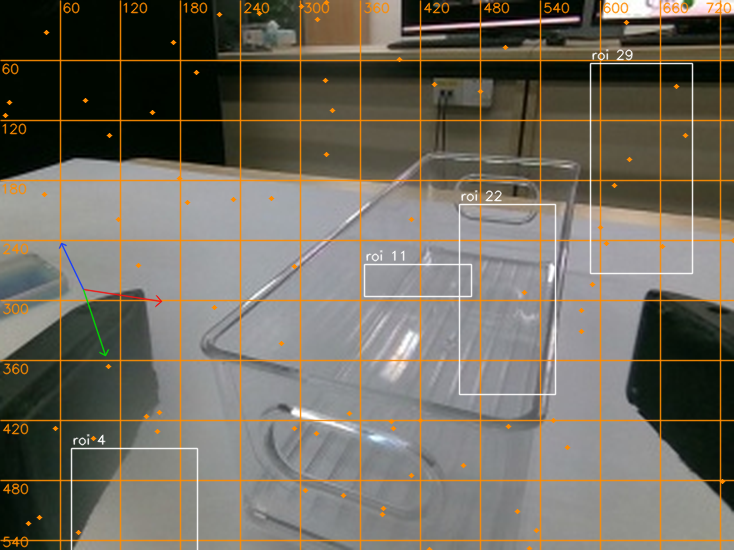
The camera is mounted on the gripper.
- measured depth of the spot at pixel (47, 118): 97 centimeters
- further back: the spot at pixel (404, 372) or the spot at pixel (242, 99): the spot at pixel (242, 99)
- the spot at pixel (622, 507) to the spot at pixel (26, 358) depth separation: 12 centimeters
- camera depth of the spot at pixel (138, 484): 19 centimeters
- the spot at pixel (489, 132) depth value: 148 centimeters
